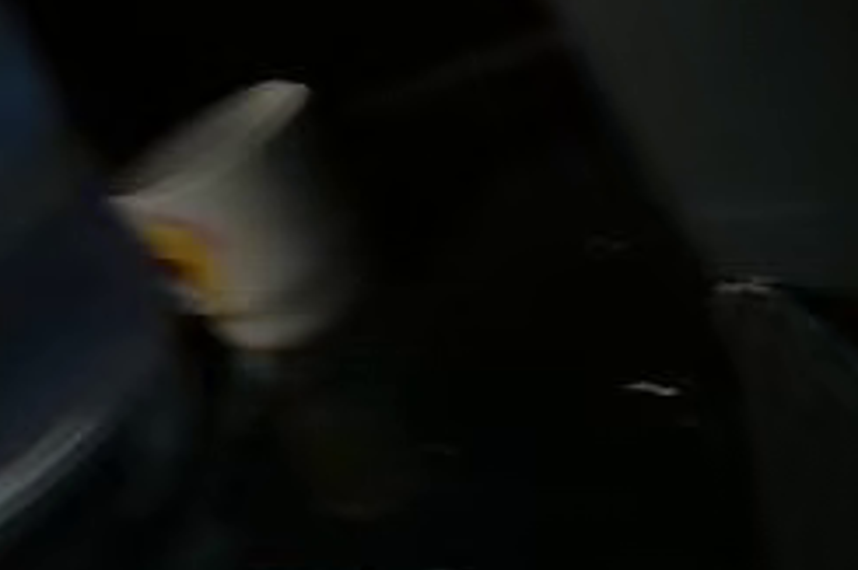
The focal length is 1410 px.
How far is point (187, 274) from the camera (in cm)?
55.3
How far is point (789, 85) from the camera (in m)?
0.365
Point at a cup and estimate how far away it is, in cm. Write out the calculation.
Pixel: (236, 208)
Opposite edges: (173, 282), (327, 179)
Apparent size = sqrt((327 - 173)**2 + (282 - 179)**2) = 185 px
Actual size ~ 7.3 cm
Distance = focal length * actual size / apparent size = 1410 * 7.3 / 185 = 55.6 cm
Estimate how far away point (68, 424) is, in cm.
55.1
